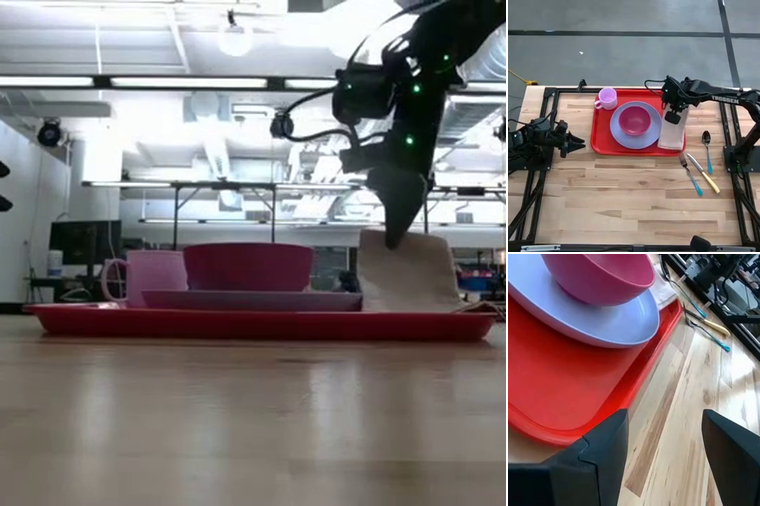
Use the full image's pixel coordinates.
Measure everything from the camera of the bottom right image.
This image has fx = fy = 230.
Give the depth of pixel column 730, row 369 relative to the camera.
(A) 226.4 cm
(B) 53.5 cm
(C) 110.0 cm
B
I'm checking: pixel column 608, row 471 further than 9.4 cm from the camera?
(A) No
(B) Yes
A
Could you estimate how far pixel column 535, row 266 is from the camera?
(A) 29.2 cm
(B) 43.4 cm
A
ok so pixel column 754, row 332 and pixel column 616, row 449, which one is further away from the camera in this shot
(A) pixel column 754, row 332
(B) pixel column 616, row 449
A
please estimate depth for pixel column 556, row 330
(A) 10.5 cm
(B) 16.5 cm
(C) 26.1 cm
C
